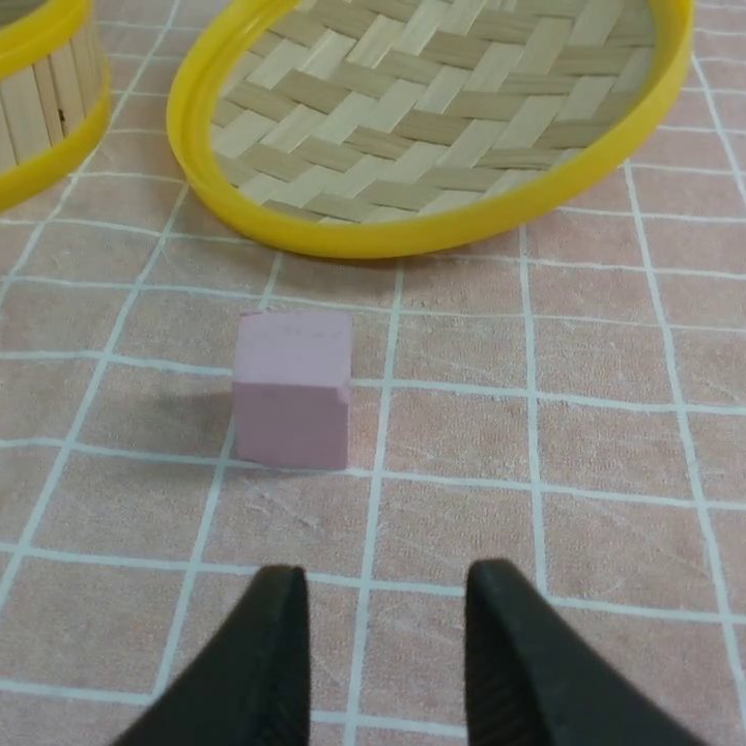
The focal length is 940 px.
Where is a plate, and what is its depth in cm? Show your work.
Position in the image: (390, 125)
Endpoints: (168, 129), (654, 129)
Size in pixels = 654 - 168 = 486 px
Real size ~ 20.2 cm
Distance = focal length * real size / size in pixels = 940 * 20.2 / 486 = 39.1 cm
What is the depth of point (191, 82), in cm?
43.4
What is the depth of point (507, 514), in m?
0.277
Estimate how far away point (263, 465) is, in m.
0.290
